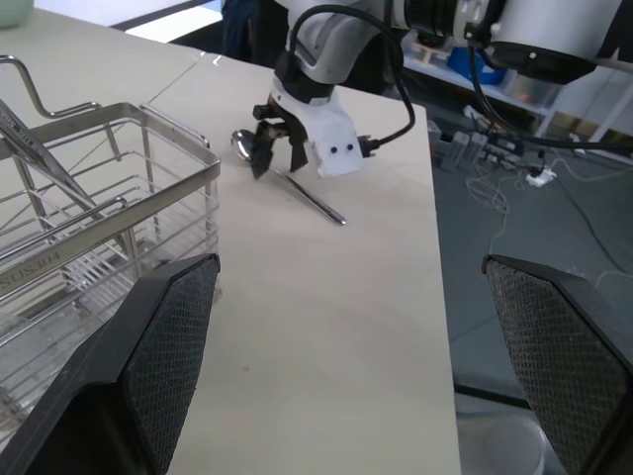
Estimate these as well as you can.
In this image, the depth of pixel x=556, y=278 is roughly 77 millimeters.
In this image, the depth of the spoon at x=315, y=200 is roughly 418 millimeters.
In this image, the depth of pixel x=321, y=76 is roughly 331 millimeters.
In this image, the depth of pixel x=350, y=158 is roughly 372 millimeters.
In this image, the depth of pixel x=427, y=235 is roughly 424 millimeters.
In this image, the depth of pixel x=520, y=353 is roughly 87 millimeters.
